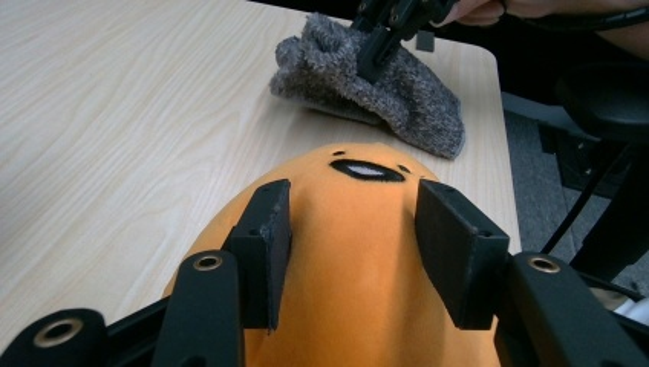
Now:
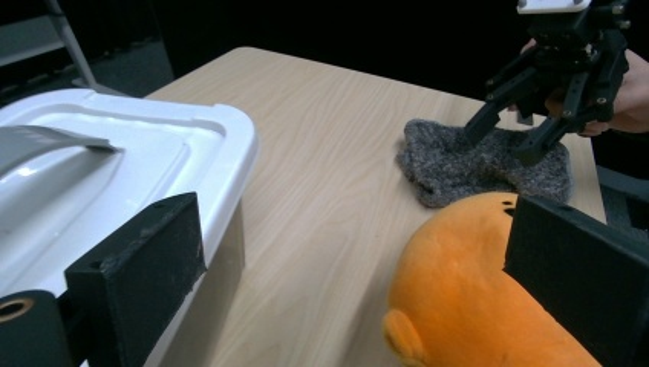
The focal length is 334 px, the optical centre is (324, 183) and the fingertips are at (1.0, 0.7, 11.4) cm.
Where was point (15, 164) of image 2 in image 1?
out of view
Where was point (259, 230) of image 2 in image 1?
[23, 242]
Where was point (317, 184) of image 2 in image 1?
[135, 156]
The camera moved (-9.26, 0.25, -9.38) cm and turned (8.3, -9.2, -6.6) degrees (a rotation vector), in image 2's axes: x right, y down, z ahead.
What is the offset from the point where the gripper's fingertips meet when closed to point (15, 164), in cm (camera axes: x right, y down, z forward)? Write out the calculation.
Match in image 1: out of view, so can't triangulate
Estimated depth ≈ 13.9 cm
Right of the camera = (x - centre x) * depth / focal length = (15 - 324) * 13.9 / 334 = -12.9 cm
Down from the camera = (y - centre y) * depth / focal length = (164 - 183) * 13.9 / 334 = -0.8 cm
From the fingertips = (right, down, depth) - fingertips = (-12.9, -0.8, 13.9) - (1.0, 0.7, 11.4) = (-13.9, -1.5, 2.5) cm
Between the fingers? no
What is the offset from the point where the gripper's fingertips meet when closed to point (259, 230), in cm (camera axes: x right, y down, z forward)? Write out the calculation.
Match in image 1: (23, 242)
Lens distortion: small
With the camera's turn undone = (23, 242) rotated by (-8.3, 9.2, 6.6) degrees = (95, 254)
Parallax in x = 95 - 259 = -164 px
Pixels from centre = 95 - 324 = -229 px
Depth = (focal length * move right - pixels from centre * move ahead) / parallax = (334 * (-9.26) - (-229) * (-9.38)) / (-164) = (-3092.84 - 2148.02) / (-164) = -5240.86 / (-164) = 32.0 cm
Right of the camera = (x - centre x) * depth / focal length = (259 - 324) * 32.0 / 334 = -6.2 cm
Down from the camera = (y - centre y) * depth / focal length = (230 - 183) * 32.0 / 334 = 4.5 cm
From the fingertips = (right, down, depth) - fingertips = (-6.2, 4.5, 32.0) - (1.0, 0.7, 11.4) = (-7.2, 3.8, 20.6) cm
Between the fingers? no
